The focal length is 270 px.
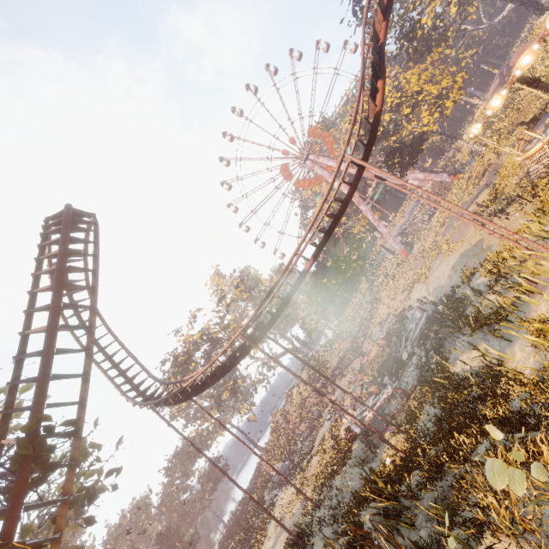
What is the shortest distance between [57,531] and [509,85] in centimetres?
2776

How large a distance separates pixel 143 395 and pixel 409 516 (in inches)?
702

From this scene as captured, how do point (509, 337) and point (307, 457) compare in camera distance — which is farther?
point (307, 457)

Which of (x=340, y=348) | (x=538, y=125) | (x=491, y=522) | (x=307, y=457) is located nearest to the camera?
(x=491, y=522)

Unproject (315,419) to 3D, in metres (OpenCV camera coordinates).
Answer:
(6.03, 21.41, 40.66)

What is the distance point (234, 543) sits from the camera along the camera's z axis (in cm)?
3400

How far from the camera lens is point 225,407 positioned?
62.2 metres

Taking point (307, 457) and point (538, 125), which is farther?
point (307, 457)

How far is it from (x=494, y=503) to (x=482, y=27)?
91143 mm

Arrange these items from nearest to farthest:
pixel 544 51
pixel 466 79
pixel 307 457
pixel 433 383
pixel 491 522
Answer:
1. pixel 491 522
2. pixel 433 383
3. pixel 307 457
4. pixel 544 51
5. pixel 466 79

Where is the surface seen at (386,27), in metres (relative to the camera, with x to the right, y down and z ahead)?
(5.90, -12.99, 14.46)

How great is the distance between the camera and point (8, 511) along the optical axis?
7.61m

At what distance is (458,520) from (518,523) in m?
2.11

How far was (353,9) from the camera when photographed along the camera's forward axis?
39.1 meters

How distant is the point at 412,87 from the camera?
36.1 metres

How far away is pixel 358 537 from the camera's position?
955cm

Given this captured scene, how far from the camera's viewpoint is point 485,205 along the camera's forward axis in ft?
76.4

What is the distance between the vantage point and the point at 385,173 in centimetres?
1202

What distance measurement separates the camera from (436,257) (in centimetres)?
2973

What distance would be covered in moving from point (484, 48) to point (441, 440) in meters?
106

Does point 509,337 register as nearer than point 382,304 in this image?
Yes

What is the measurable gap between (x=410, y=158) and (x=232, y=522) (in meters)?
66.0

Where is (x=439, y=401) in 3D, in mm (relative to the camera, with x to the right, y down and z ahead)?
(7675, 5920, 12758)
